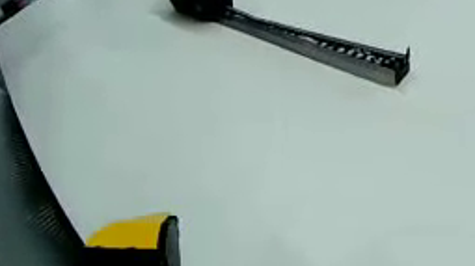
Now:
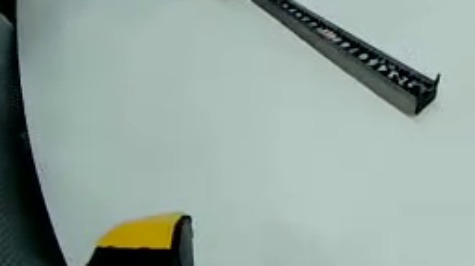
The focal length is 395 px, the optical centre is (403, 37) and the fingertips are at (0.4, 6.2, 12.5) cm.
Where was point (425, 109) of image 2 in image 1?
[404, 80]
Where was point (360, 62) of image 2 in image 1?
[339, 54]
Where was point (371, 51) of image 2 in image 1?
[346, 44]
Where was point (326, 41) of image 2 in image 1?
[306, 45]
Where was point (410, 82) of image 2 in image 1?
[386, 60]
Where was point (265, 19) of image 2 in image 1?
[245, 40]
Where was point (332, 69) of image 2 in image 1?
[313, 65]
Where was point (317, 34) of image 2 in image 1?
[296, 41]
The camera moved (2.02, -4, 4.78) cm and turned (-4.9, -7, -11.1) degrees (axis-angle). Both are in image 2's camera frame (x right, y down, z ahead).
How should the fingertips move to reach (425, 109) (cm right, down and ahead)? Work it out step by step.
Same point in image 1: (404, 80)
Lens distortion: small
Corrected for the turn = (404, 80) rotated by (4.9, 7, 11.1) degrees = (447, 50)
Parallax in y = 50 - 109 = -59 px
Pixels from centre = 50 - 37 = 13 px
Depth = (focal length * move down - pixels from centre * move ahead) / parallax = (395 * (-4) - 13 * 4.78) / (-59) = (-1580 - 62.14) / (-59) = -1642.14 / (-59) = 27.8 cm
Right of the camera = (x - centre x) * depth / focal length = (425 - 403) * 27.8 / 395 = 1.5 cm
Down from the camera = (y - centre y) * depth / focal length = (109 - 37) * 27.8 / 395 = 5.1 cm
Offset = (right, down, depth) - fingertips = (1.5, 5.1, 27.8) - (0.4, 6.2, 12.5) = (1.1, -1.1, 15.3) cm
Would the fingertips close on that exact spot? no
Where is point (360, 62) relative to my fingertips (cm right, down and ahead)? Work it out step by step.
Same point in image 1: (339, 54)
Lens distortion: small
Corrected for the turn = (339, 54) rotated by (4.9, 7, 11.1) degrees = (389, 12)
Parallax in y = 12 - 62 = -50 px
Pixels from centre = 12 - 37 = -25 px
Depth = (focal length * move down - pixels from centre * move ahead) / parallax = (395 * (-4) - (-25) * 4.78) / (-50) = (-1580 - (-119.5)) / (-50) = -1460.5 / (-50) = 29.2 cm
Right of the camera = (x - centre x) * depth / focal length = (360 - 403) * 29.2 / 395 = -3.2 cm
Down from the camera = (y - centre y) * depth / focal length = (62 - 37) * 29.2 / 395 = 1.8 cm
Offset = (right, down, depth) - fingertips = (-3.2, 1.8, 29.2) - (0.4, 6.2, 12.5) = (-3.6, -4.4, 16.7) cm
Would the fingertips close on that exact spot? no
